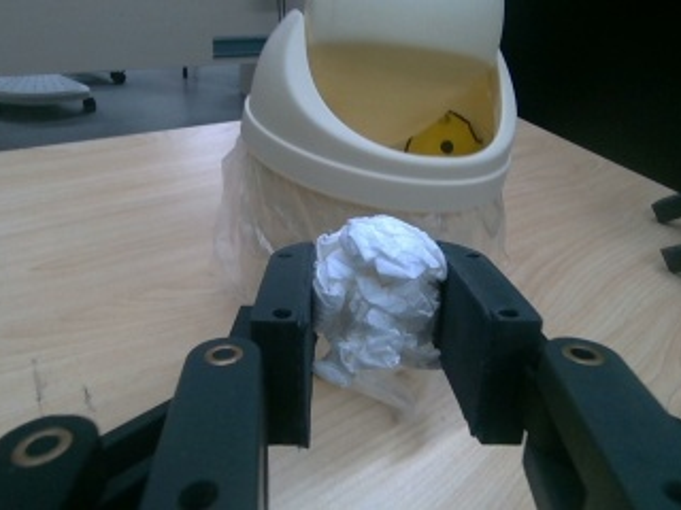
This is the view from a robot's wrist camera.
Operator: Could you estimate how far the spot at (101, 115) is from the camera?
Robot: Depth: 1742 millimeters.
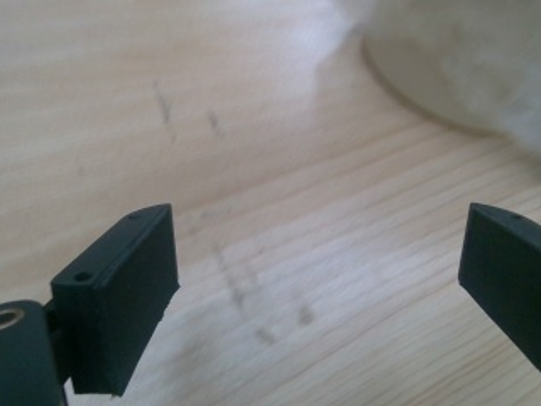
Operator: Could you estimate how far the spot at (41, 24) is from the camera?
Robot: Depth: 213 millimeters.
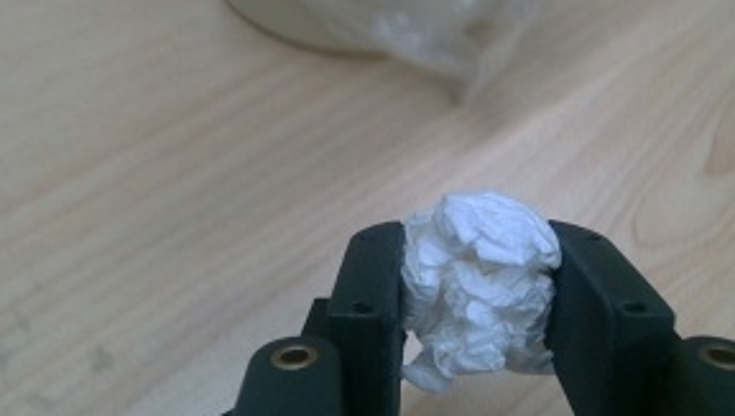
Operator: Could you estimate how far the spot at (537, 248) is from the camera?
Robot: Depth: 91 millimeters.
